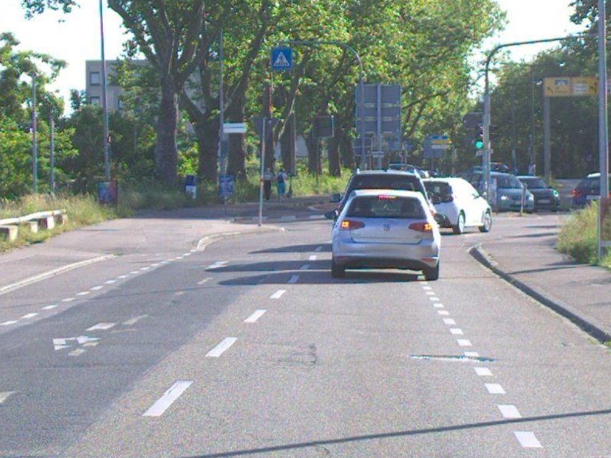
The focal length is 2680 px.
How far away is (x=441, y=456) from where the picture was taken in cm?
1446

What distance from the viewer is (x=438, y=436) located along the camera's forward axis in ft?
50.4

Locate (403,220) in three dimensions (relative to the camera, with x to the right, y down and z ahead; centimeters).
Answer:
(157, -14, 4281)

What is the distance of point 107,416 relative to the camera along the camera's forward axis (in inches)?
631

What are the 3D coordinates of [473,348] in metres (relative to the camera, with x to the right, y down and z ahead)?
(1.42, 1.01, 22.74)

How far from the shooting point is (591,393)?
1861 cm

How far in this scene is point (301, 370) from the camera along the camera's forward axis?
2001 cm

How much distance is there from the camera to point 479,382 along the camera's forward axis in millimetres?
19387

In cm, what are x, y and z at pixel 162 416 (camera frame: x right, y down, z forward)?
(-85, 111, 1605)

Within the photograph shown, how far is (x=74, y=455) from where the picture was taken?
14.1 metres

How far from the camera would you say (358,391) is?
717 inches

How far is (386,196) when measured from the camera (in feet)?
141
